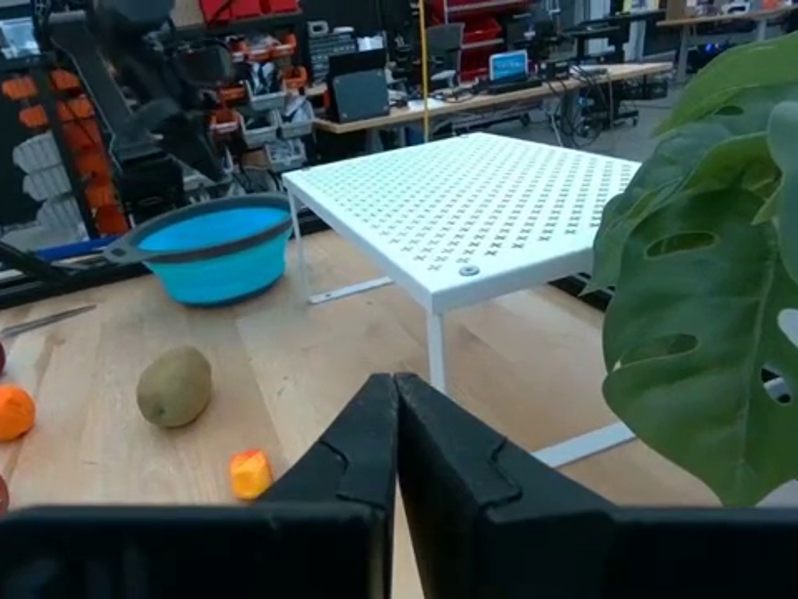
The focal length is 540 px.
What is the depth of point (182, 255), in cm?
53.5
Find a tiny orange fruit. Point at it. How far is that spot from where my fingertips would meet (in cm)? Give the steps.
Where the fingertips would meet: pixel (390, 393), depth ≈ 10.9 cm
Tiny orange fruit: pixel (5, 410), depth ≈ 41.1 cm
Forward = object depth - fingertip depth = 41.1 - 10.9 = 30.2 cm
Right of the fingertips ≈ -26.7 cm
Down from the fingertips ≈ 6.5 cm
Straight-line distance = √(forward² + right² + down²) = √(30.2² + (-26.7)² + 6.5²) = 40.8 cm
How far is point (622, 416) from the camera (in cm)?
16.3
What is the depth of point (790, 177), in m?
0.120
